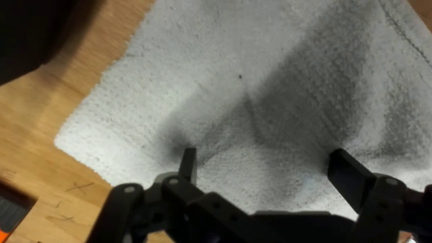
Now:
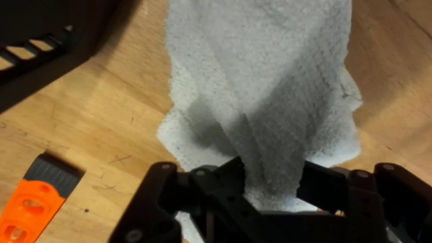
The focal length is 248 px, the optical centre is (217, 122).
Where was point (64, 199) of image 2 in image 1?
[8, 233]
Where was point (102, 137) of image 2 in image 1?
[58, 161]
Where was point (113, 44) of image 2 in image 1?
[70, 51]
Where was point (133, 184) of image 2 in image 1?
[96, 215]
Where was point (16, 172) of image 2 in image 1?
out of view
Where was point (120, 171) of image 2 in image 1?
[80, 200]
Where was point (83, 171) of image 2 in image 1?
[35, 199]
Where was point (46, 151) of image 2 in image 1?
out of view
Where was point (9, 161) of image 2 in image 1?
out of view
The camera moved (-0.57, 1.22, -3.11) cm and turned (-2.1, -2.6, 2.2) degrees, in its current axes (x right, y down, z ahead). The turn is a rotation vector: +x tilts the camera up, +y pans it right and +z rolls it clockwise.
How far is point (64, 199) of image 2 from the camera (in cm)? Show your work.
Match in image 1: (8, 233)
Lens distortion: small
Corrected for the turn = (8, 233) rotated by (2.1, 2.6, -2.2) degrees = (34, 226)
Disparity in x = 34 - 64 = -30 px
Pixels from centre = 34 - 217 = -183 px
Depth = (focal length * move right - pixels from centre * move ahead) / disparity = (248 * (-0.57) - (-183) * (-3.11)) / (-30) = (-141.36 - 569.13) / (-30) = -710.49 / (-30) = 23.7 cm
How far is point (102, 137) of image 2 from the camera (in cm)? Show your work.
Match in image 1: (58, 161)
Lens distortion: small
Corrected for the turn = (58, 161) rotated by (2.1, 2.6, -2.2) degrees = (76, 156)
Disparity in x = 76 - 102 = -26 px
Pixels from centre = 76 - 217 = -141 px
Depth = (focal length * move right - pixels from centre * move ahead) / disparity = (248 * (-0.57) - (-141) * (-3.11)) / (-26) = (-141.36 - 438.51) / (-26) = -579.87 / (-26) = 22.3 cm
